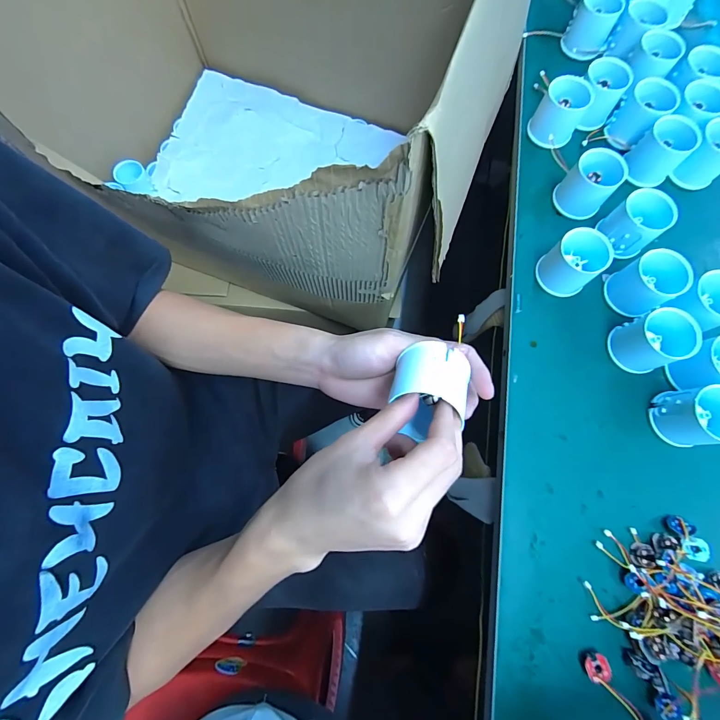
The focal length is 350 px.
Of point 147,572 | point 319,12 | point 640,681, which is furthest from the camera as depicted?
point 319,12

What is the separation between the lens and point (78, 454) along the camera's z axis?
8.99 inches

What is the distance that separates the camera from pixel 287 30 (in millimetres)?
622

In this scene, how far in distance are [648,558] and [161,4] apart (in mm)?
1060

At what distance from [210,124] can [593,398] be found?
0.826 m

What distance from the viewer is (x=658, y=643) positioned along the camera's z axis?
0.956 feet

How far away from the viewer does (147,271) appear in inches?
13.06

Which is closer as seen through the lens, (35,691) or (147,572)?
(35,691)

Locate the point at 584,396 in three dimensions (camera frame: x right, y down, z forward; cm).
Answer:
(23.5, 3.8, 36.9)

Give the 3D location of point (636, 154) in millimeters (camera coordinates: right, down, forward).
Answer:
(331, -246, 422)

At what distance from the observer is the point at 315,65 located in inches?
26.23

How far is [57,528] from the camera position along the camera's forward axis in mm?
214

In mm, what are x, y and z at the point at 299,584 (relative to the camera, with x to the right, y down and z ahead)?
(-83, 306, 481)

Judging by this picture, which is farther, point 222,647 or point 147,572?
point 222,647

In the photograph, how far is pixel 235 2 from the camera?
0.599m

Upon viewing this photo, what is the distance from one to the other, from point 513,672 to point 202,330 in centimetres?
41.4

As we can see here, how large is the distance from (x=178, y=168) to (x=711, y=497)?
928 millimetres

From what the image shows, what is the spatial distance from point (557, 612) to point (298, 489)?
0.282 metres

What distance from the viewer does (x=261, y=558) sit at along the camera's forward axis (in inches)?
9.07

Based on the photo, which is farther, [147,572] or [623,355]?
[623,355]

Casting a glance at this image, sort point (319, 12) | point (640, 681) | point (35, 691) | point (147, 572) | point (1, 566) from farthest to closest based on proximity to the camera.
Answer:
point (319, 12) > point (640, 681) > point (147, 572) > point (35, 691) > point (1, 566)

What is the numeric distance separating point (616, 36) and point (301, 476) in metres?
0.663

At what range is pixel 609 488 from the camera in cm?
34.4
